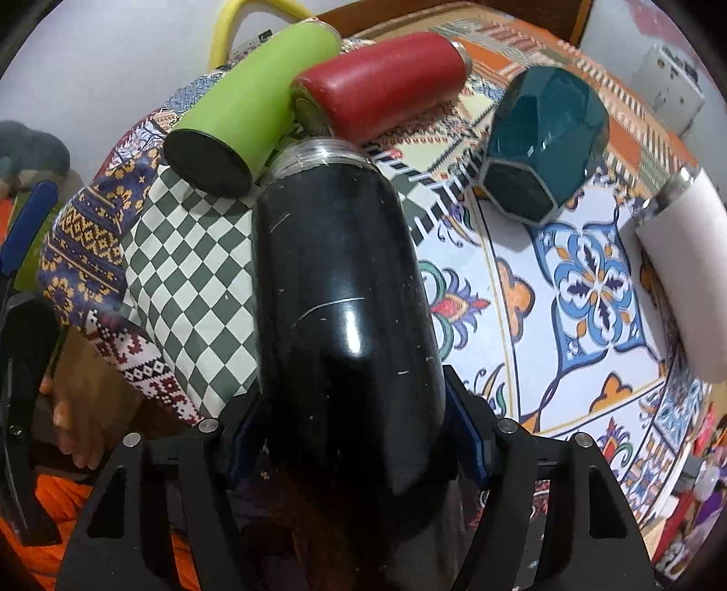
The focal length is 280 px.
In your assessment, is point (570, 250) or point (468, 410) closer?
point (468, 410)

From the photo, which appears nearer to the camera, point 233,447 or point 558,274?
point 233,447

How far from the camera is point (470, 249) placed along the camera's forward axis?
126 mm

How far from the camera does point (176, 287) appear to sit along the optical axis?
140 millimetres

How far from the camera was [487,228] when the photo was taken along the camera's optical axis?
0.127m

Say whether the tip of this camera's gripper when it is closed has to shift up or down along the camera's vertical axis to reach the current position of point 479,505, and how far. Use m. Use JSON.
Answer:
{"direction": "down", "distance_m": 0.064}

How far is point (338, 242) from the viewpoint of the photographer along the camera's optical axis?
0.251ft

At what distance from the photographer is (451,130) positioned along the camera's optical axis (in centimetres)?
14.8

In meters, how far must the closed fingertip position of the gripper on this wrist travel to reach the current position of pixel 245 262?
0.083

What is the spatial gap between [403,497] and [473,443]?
0.025m

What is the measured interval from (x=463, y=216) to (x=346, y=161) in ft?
0.239

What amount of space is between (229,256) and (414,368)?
11.5 centimetres

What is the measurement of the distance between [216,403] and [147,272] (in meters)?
0.100

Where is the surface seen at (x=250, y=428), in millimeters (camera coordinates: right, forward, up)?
(-33, 77, -39)

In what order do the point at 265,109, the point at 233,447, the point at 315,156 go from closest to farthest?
the point at 233,447
the point at 315,156
the point at 265,109

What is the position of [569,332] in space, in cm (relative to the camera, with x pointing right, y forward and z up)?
(10.5, 10.9, -1.5)

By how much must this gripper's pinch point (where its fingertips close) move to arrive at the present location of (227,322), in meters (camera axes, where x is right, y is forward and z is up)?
(-0.065, 0.001, 0.026)

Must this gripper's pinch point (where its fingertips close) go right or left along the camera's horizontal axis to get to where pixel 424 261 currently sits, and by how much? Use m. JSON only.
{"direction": "right", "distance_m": 0.030}

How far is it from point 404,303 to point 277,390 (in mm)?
43

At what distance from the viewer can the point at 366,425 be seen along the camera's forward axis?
6.7cm

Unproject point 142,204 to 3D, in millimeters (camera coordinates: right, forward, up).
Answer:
(-167, 163, 76)

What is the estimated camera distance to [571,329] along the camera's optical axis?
109 millimetres

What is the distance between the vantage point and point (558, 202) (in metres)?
0.090

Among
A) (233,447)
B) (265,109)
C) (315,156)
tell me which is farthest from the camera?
(265,109)

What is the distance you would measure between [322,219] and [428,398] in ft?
0.194

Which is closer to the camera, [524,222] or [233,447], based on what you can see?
[233,447]

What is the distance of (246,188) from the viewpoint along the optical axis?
129 mm
